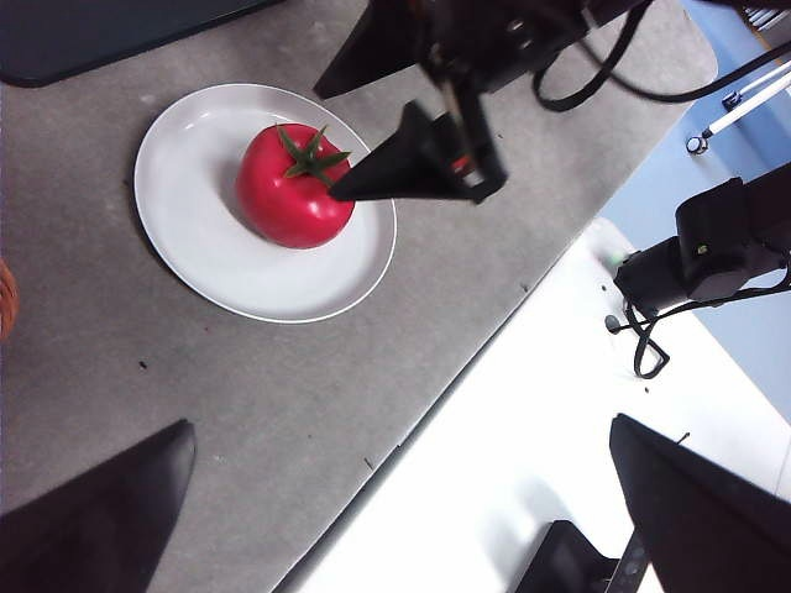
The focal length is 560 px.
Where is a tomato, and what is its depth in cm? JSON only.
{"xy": [291, 189], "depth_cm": 36.7}
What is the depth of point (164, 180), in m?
0.38
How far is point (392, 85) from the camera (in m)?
0.52
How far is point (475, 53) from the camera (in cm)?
25.9
